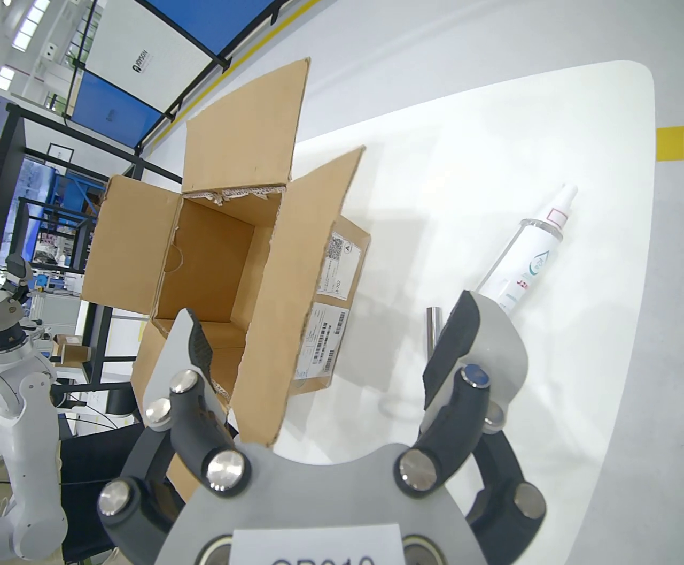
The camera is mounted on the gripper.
Guess how far pixel (110,451) is from the lens. No need to be exact. Say it as you would aloud. Seventy-eight centimetres
Length of the straight line joining pixel (217,323) and the tube seen at (527,258)? No need to be exact. Say it as you would aloud. Fifty-one centimetres
please estimate depth for the tube seen at (527,258)
No need to be exact. Say it as you would aloud. Twenty-two centimetres
Looking from the camera, how much further away is pixel (174,23) than pixel (159,262)? No need to be exact. Say it as you would aloud. One hundred fifty-nine centimetres
what's the gap in depth from pixel (518,521) to pixel (193,139)
No need to be exact. Say it as you would aloud. Thirty-six centimetres
the depth at pixel (315,452)? No need to be exact. Say it as you would aloud. Thirty-eight centimetres
What's the length of the vector from pixel (193,139) to pixel (518,521)? No need to be exact. Say it as you would aloud. Fifty-five centimetres
what depth is pixel (217,323) at
No need to be exact. Say it as you would aloud. Fifty-two centimetres
